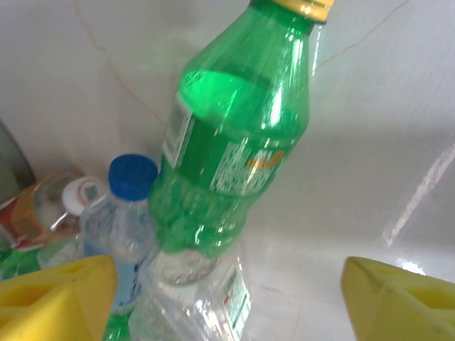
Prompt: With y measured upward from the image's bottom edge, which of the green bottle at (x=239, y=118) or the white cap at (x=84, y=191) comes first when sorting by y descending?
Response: The green bottle.

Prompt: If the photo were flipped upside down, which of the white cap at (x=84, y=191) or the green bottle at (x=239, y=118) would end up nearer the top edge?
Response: The white cap.

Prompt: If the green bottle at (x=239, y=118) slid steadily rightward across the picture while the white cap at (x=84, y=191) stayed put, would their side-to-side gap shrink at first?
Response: No.

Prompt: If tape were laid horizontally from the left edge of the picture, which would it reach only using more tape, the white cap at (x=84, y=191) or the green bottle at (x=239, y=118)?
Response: The green bottle.

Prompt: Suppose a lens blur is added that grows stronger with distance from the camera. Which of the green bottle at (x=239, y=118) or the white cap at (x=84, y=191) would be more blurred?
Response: The white cap.

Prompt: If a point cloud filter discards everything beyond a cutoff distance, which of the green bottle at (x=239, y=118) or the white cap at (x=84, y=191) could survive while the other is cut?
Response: The green bottle.

